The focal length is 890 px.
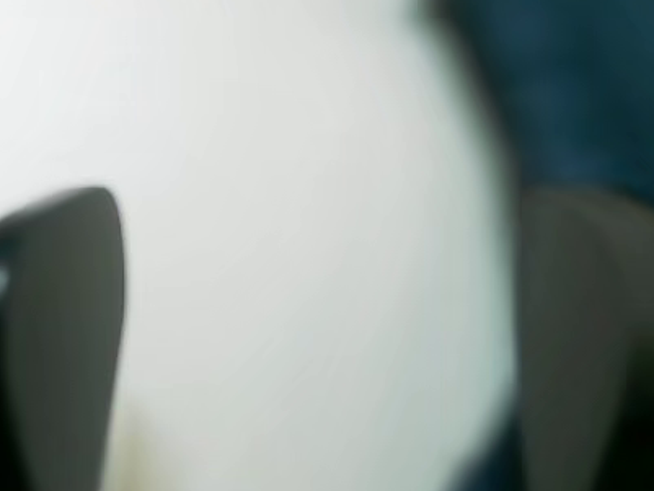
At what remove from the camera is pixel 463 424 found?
161mm

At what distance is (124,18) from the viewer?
6.70 inches

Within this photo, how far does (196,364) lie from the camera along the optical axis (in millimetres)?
154

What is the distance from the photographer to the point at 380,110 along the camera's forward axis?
0.178 meters

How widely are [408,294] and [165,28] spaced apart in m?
0.069

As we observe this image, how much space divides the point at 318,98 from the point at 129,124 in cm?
3.7

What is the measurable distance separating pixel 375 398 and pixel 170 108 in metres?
0.066

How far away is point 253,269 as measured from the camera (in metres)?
0.162

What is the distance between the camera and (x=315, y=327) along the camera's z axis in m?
0.161

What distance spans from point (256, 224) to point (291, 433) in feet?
0.128

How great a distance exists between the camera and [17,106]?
0.160 metres

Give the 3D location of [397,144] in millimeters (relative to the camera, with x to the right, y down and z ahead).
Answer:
(14, -20, 176)

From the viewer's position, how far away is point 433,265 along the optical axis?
6.69 inches

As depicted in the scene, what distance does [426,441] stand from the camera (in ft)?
0.521

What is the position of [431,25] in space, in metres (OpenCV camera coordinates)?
(0.022, -0.045, 0.187)

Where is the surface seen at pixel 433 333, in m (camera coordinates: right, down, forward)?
(0.020, 0.017, 0.166)
